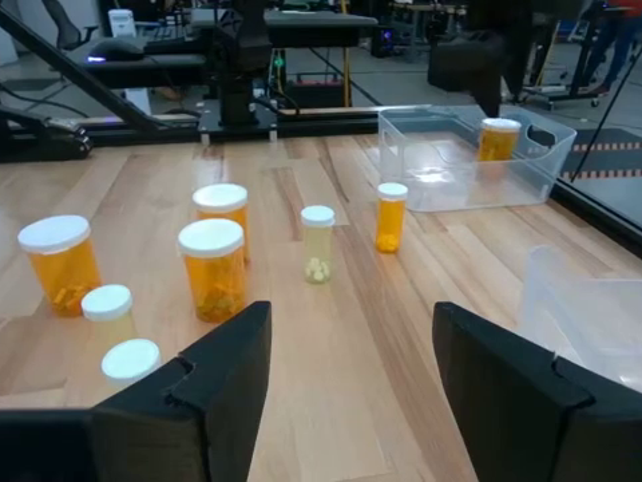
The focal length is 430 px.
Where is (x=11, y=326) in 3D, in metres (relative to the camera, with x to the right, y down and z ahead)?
(-0.235, 0.064, 0.323)

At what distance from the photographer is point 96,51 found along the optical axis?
995mm

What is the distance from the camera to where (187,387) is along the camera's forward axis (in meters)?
0.063

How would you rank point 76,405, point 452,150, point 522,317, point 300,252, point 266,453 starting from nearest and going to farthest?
1. point 266,453
2. point 76,405
3. point 522,317
4. point 300,252
5. point 452,150

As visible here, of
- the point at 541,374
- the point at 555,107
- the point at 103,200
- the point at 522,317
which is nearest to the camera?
the point at 541,374

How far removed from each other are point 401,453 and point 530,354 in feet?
0.624

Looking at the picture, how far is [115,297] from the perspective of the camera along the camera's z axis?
9.99 inches

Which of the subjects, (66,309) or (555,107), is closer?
(66,309)

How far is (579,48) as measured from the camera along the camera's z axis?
14.292ft

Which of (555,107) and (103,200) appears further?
(555,107)

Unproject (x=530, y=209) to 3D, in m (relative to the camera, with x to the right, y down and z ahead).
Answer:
(0.241, -0.036, 0.500)

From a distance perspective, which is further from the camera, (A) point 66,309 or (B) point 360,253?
(B) point 360,253

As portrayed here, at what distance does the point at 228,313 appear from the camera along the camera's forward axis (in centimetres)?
33.0

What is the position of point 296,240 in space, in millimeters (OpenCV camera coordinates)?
(-25, -1, 436)

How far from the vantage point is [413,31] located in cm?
490.4

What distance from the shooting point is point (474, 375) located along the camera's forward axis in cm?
8.5

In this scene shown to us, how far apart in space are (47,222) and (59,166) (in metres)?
0.342

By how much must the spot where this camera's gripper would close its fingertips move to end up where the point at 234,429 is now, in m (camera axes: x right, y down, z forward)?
(-0.024, 0.013, -0.036)

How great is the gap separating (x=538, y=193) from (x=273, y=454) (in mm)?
421

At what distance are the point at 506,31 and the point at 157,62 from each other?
2.785 feet

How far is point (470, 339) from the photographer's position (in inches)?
3.39

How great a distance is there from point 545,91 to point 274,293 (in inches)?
188.08

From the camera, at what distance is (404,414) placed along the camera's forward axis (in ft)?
0.854

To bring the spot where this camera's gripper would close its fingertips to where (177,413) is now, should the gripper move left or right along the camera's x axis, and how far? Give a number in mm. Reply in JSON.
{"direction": "left", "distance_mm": 28}

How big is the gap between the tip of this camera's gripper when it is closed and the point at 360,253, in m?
0.309

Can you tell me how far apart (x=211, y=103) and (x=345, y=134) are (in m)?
0.261

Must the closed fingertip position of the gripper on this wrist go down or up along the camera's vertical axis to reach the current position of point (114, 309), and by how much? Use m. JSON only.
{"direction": "down", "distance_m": 0.020}
